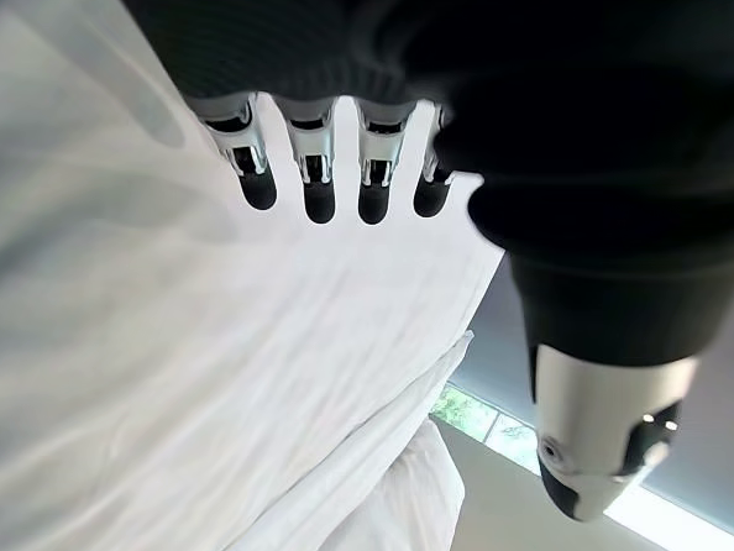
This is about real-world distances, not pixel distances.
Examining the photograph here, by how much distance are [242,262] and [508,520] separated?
151.5 centimetres

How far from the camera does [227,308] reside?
0.800 ft

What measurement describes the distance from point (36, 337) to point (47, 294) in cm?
2.0

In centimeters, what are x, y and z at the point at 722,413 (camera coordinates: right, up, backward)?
(129.5, -50.2, -135.4)

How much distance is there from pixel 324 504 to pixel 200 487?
339 mm

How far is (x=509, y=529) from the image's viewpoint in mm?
1298

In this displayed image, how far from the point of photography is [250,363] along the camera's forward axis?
0.288 meters

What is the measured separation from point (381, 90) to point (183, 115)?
0.439ft

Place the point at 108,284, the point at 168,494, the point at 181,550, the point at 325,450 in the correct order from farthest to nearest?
the point at 325,450 > the point at 181,550 > the point at 168,494 > the point at 108,284

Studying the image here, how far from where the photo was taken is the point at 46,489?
18.9 cm

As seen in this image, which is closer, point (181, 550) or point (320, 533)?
point (181, 550)

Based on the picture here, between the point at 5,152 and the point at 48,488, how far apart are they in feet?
0.535

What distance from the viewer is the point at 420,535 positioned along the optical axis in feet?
2.719

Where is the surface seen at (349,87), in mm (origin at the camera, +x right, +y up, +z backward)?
(-3, 35, -76)

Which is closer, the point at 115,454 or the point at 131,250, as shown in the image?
the point at 131,250

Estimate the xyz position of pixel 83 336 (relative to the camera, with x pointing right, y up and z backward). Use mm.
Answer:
(-128, -28, -177)

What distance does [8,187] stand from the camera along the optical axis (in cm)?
13.7

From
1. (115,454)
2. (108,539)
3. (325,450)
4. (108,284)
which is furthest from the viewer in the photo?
(325,450)

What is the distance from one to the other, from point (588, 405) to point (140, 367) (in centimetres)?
21.4

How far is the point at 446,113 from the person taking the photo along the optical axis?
6.4 centimetres

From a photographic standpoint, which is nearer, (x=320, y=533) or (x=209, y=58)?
(x=209, y=58)

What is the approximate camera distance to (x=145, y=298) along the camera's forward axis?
193 millimetres

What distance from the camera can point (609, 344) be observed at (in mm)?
63
